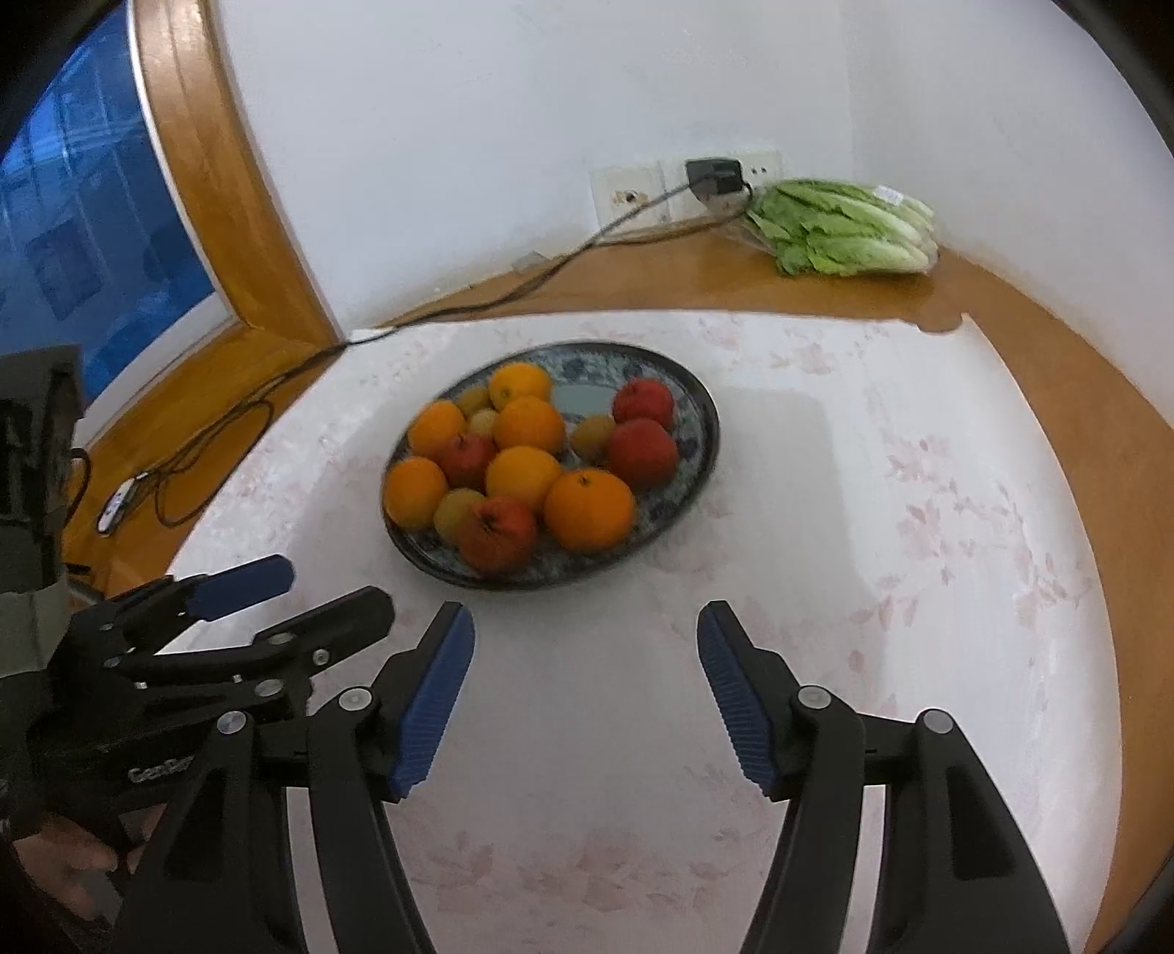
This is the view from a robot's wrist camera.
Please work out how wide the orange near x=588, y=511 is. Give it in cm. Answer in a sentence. Side to side, the width of the orange near x=588, y=511 is about 3.5 cm.
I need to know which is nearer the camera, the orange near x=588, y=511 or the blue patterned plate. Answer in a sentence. When the orange near x=588, y=511 and the blue patterned plate are compared by distance to the camera, the closer is the orange.
